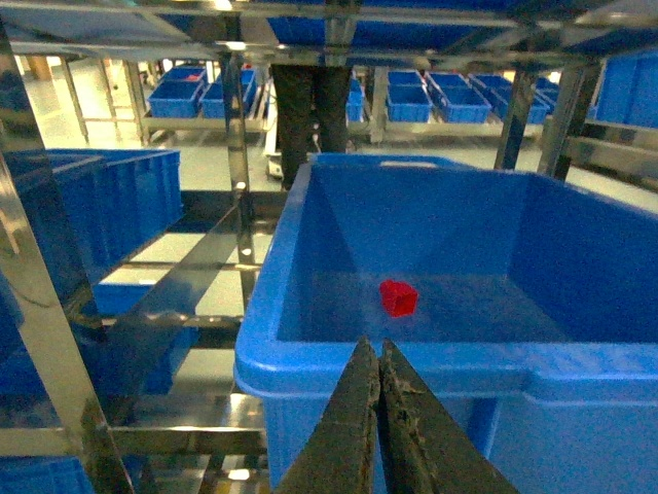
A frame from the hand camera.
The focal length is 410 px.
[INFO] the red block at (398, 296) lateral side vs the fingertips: right
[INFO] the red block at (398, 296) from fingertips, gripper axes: 0.064 m to the right / 0.235 m down / 0.347 m forward
